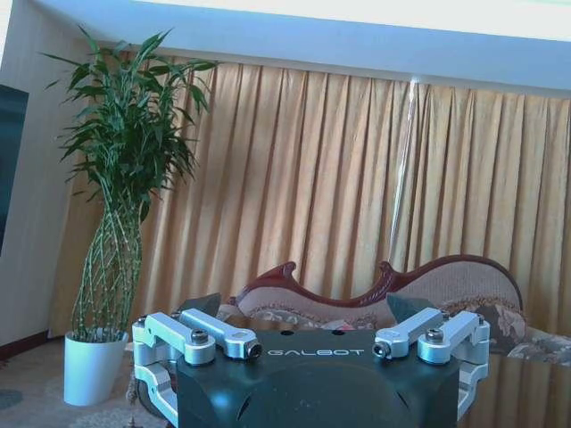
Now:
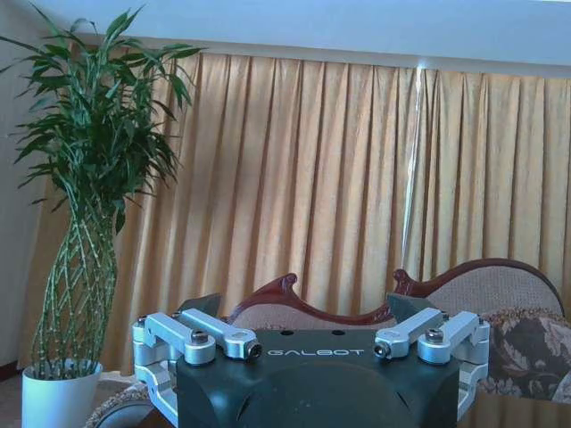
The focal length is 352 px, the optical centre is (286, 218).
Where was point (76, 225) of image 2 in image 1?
[109, 214]
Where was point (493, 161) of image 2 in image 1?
[475, 168]
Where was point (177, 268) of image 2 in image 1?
[190, 254]
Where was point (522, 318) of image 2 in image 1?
[481, 305]
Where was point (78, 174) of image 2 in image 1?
[112, 171]
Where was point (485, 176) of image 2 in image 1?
[467, 182]
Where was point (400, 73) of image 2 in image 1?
[395, 86]
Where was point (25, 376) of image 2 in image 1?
[67, 339]
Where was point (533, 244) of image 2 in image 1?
[506, 244]
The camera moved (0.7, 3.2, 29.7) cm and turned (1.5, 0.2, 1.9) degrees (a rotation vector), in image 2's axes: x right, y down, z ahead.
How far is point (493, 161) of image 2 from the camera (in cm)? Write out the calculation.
In image 1: (475, 168)
Lens distortion: small
Without the rotation = (475, 168) rotated by (-1.5, -0.2, -1.9) degrees = (471, 171)
Shift in x = 471 - 493 = -22 px
Pixels from centre = 471 - 286 = 185 px
Depth = (focal length * move right - pixels from centre * move ahead) / shift = (352 * 0.7 - 185 * 29.7) / (-22) = (246.4 - 5494.5) / (-22) = -5248.1 / (-22) = 238.6 cm
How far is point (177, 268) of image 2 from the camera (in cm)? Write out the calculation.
In image 1: (190, 254)
Lens distortion: small
Without the rotation = (190, 254) rotated by (-1.5, -0.2, -1.9) degrees = (190, 267)
Shift in x = 190 - 177 = 13 px
Pixels from centre = 190 - 286 = -96 px
Depth = (focal length * move right - pixels from centre * move ahead) / shift = (352 * 0.7 - (-96) * 29.7) / 13 = (246.4 - (-2851.2)) / 13 = 3097.6 / 13 = 238.3 cm
